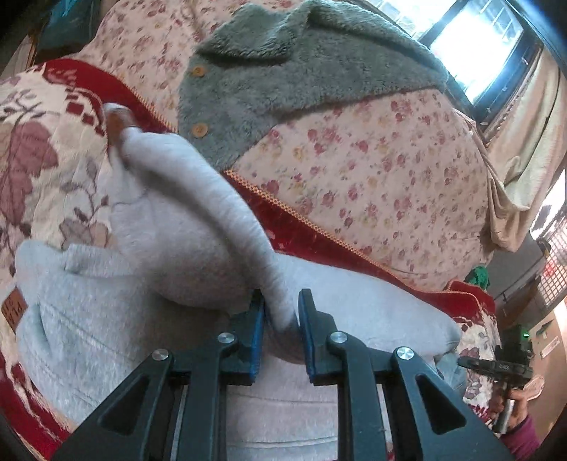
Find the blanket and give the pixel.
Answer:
[53, 149]

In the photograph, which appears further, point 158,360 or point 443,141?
point 443,141

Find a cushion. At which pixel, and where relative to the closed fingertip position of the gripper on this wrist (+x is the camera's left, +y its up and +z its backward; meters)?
[372,170], offset (-0.198, 0.185, -0.302)

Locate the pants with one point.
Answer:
[149,319]

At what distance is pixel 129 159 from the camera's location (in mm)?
108

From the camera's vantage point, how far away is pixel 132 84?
0.883 ft

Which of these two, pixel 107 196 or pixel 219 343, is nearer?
pixel 219 343

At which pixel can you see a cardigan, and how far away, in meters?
[284, 82], 0.304 meters

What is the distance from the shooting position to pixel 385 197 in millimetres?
456

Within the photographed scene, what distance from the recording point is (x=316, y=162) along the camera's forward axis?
1.316 feet

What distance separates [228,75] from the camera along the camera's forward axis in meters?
0.301

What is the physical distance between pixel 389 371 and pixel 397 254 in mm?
506

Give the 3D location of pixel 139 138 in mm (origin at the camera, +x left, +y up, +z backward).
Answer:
(91, 63, -106)

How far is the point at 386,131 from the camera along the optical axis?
407 millimetres

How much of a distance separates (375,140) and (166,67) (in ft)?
1.523

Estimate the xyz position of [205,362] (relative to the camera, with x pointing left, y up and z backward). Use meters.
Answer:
(0.027, -0.044, -0.065)

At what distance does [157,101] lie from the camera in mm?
293

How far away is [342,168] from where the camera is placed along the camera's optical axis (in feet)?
1.370

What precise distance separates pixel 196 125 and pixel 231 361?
1.191 feet

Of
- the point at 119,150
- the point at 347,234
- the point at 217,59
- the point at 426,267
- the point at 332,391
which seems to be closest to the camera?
the point at 119,150

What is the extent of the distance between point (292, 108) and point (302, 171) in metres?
0.122
